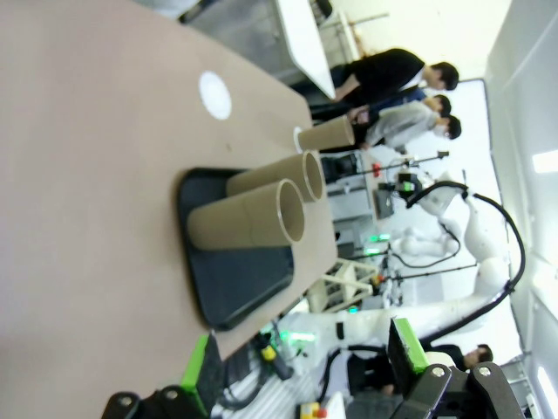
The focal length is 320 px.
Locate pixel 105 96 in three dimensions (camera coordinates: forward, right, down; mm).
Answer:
(342, -224, -152)

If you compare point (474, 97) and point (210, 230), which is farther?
point (474, 97)

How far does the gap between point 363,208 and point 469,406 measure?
2.812m

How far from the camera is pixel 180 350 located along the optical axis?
15.83 inches

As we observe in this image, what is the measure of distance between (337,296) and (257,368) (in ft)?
5.453

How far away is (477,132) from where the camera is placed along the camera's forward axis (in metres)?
3.167

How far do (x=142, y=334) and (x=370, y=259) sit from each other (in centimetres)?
230.4

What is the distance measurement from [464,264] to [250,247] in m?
3.120

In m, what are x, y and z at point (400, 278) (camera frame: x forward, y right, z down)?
(2.909, 1.176, 0.612)

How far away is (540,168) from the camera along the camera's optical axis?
2.575m

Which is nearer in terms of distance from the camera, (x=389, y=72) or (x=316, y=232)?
(x=316, y=232)

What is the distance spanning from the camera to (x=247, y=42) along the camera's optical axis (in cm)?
245.6

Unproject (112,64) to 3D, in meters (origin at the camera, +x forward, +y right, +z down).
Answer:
(0.354, -0.227, -0.205)

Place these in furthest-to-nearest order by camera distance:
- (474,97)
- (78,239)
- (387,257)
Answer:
1. (474,97)
2. (387,257)
3. (78,239)

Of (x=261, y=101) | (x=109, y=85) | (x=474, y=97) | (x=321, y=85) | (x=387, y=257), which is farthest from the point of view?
(x=474, y=97)

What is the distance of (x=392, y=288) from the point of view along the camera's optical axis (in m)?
2.711

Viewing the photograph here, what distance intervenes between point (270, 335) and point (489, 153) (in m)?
3.600

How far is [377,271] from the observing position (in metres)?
2.305

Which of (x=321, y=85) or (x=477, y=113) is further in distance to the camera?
(x=477, y=113)

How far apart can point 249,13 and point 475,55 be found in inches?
110.31

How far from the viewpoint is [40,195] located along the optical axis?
25.6cm

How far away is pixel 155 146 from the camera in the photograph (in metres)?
0.420

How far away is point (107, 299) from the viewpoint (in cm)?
31.6
